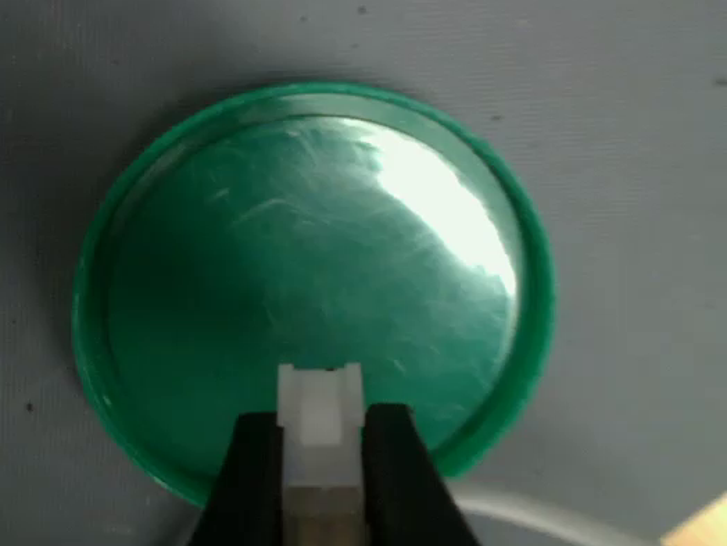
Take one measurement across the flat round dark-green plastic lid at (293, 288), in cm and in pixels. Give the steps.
Actual span ≈ 8.8 cm
Endpoints: (72, 313), (550, 261)
Apparent span = √((550 − 72)² + (313 − 261)²) = 481 px
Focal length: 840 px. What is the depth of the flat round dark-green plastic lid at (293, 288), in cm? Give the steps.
Depth = focal length × actual span / apparent span = 840 × 8.8 / 481 = 15.4 cm
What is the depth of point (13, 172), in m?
0.148
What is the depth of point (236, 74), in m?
0.144
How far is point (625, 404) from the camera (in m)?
0.170
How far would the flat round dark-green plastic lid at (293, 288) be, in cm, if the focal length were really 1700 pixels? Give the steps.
Depth = focal length × actual span / apparent span = 1700 × 8.8 / 481 = 31.1 cm
